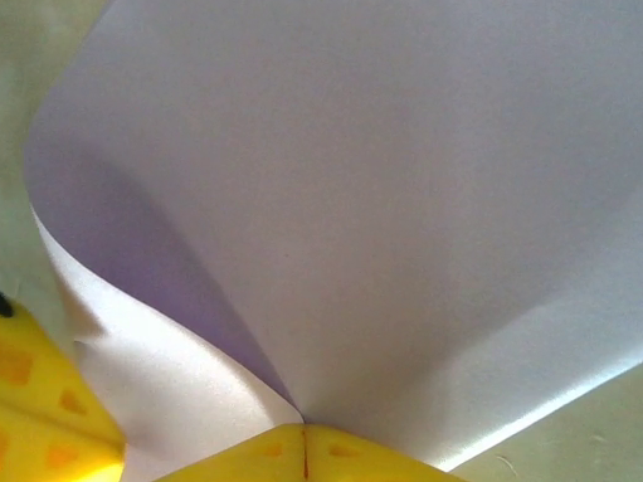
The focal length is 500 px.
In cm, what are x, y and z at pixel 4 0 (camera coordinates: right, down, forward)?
(-6.5, -4.9, 10.0)

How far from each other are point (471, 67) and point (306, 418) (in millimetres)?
65

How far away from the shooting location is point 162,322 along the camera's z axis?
99 millimetres

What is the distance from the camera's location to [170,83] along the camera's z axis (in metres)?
0.088

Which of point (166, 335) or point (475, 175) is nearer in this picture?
point (475, 175)

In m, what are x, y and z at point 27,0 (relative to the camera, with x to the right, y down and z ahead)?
(-0.059, -0.048, 0.097)

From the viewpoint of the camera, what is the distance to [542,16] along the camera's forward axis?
65 mm

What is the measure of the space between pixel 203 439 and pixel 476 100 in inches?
3.25

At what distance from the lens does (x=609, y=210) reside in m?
0.066

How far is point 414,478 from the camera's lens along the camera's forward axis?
6.8 centimetres

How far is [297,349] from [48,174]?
0.216 ft

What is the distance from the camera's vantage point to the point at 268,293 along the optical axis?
0.089m

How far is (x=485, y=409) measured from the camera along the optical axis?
0.254 feet

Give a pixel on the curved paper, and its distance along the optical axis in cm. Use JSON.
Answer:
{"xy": [402, 183], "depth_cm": 7.6}

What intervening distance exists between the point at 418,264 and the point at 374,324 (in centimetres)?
1.3

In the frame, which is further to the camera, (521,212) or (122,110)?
(122,110)

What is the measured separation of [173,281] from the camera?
0.316ft
